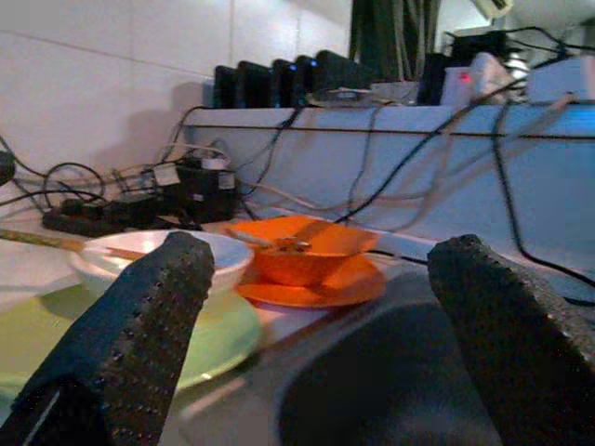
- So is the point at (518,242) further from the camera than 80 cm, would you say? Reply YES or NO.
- NO.
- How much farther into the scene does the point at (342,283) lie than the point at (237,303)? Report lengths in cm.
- About 9.1 cm.
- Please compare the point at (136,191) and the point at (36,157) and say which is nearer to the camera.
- The point at (36,157).
